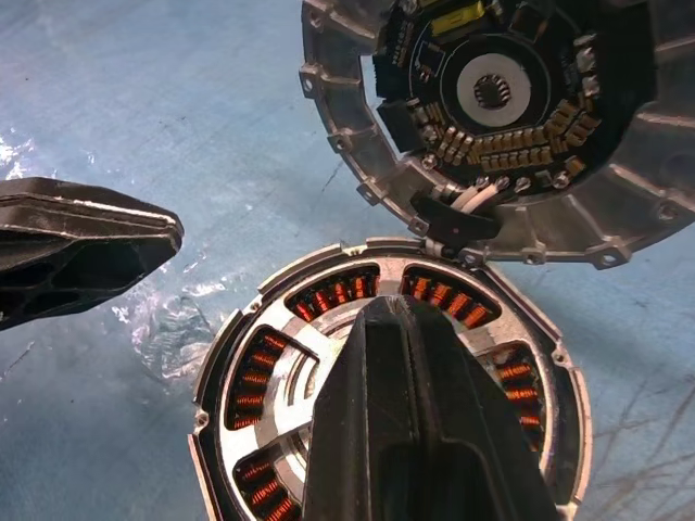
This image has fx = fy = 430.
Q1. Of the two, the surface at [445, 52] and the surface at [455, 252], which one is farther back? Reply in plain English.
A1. Looking at the surface at [445, 52] and the surface at [455, 252], the one further back is the surface at [455, 252].

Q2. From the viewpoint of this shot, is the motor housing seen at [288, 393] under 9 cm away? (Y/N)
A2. N.

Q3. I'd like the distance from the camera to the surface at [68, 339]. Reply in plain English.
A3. The surface at [68, 339] has a depth from the camera of 17.0 cm.

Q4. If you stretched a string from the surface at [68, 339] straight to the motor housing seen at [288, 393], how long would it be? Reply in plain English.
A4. The distance from the surface at [68, 339] to the motor housing seen at [288, 393] is 11.0 cm.

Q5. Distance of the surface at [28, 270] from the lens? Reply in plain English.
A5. The scene depth at the surface at [28, 270] is 9.4 cm.

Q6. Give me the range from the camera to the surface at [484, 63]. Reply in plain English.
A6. The surface at [484, 63] has a depth from the camera of 8.9 cm.

